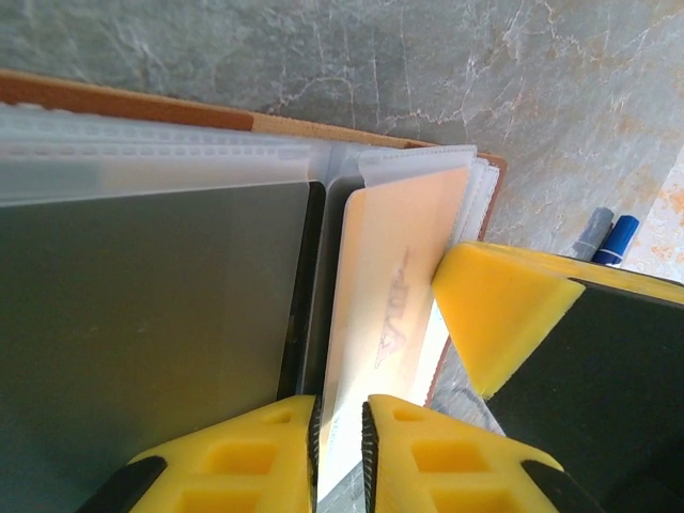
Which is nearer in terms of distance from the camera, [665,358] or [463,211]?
[665,358]

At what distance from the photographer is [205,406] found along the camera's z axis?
0.072 m

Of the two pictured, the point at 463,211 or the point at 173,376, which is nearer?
the point at 173,376

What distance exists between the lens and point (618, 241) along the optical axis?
33.7 cm

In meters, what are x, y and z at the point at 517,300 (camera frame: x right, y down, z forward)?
(0.041, 0.010, 0.096)

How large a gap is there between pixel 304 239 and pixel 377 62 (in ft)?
0.126

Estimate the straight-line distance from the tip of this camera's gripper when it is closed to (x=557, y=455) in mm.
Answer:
50

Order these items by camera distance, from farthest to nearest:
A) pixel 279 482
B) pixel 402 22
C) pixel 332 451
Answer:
1. pixel 332 451
2. pixel 402 22
3. pixel 279 482

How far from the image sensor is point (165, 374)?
63 mm

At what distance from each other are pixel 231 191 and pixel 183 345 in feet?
0.080

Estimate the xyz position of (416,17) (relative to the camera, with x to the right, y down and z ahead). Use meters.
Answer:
(0.016, -0.049, 0.085)

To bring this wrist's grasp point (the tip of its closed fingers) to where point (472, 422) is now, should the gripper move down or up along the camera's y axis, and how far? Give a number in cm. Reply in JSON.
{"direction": "down", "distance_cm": 7.5}

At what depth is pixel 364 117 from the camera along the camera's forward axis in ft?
0.283

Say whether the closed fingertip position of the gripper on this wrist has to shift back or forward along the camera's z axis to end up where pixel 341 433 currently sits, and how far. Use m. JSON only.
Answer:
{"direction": "forward", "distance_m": 0.019}

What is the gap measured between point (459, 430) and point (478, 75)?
88 millimetres

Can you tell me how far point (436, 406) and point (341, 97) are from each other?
0.169 meters

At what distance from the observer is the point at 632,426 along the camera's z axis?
87 millimetres

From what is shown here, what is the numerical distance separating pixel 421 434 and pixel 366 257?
1.39 inches

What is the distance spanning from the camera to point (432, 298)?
12.9 centimetres

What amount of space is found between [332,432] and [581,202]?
8.43 inches

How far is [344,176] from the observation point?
79 millimetres

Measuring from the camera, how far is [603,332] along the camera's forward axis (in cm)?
8.7

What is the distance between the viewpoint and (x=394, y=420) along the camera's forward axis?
0.250 feet

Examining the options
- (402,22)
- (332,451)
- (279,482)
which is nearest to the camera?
(279,482)

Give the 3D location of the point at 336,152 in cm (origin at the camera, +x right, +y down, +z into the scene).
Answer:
(0.0, -1.9, 7.7)

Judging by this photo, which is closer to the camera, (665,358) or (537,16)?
(665,358)

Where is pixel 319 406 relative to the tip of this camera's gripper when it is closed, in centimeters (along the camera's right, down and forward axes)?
(-0.5, -0.1, 0.2)
